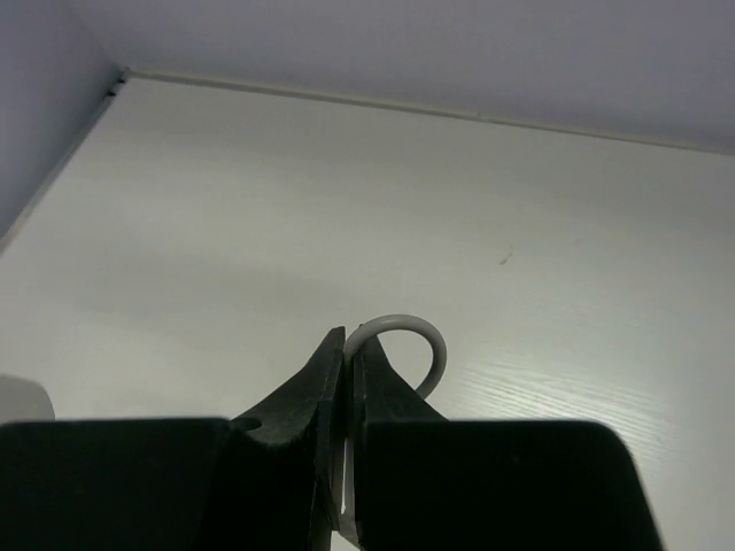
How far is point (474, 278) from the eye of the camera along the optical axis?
0.484 meters

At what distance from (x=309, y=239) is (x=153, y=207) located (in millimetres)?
232

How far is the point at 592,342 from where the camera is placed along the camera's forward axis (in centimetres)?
43.3

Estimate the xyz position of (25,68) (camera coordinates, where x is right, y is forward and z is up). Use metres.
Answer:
(-0.507, 0.662, 0.310)

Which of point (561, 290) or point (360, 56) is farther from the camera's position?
point (360, 56)

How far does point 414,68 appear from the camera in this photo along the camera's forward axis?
55.9 cm

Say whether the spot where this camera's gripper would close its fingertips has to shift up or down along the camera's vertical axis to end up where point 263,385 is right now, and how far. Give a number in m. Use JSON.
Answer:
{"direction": "down", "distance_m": 0.091}

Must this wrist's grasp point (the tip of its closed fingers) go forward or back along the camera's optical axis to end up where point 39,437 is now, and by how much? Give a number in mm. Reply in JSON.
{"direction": "back", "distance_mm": 116}

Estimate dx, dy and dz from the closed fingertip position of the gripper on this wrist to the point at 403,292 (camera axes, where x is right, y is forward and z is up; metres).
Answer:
(0.042, 0.341, 0.005)

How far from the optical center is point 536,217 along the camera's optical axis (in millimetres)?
503

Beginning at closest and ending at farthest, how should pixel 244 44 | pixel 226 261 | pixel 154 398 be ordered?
pixel 154 398 < pixel 226 261 < pixel 244 44

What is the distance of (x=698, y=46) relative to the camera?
423 mm

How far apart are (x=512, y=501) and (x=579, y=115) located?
598 mm

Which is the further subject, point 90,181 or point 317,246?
point 90,181

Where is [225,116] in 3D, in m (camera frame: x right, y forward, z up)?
(-0.210, 0.660, 0.237)

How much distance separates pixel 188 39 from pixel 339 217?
36.4cm

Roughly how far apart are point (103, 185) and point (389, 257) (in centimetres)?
43.3

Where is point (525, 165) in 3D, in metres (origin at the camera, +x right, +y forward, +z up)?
(0.184, 0.536, 0.134)

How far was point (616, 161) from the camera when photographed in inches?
20.40

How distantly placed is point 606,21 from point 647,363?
0.328 meters

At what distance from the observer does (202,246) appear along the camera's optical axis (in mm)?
561

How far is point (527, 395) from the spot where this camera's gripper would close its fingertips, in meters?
0.326

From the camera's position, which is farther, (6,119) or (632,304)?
(6,119)

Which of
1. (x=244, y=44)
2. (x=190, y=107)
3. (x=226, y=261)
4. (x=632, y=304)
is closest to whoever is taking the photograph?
(x=632, y=304)

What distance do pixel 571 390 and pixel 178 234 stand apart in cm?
48.5

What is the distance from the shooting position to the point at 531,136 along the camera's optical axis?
554 millimetres

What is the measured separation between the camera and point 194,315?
520mm
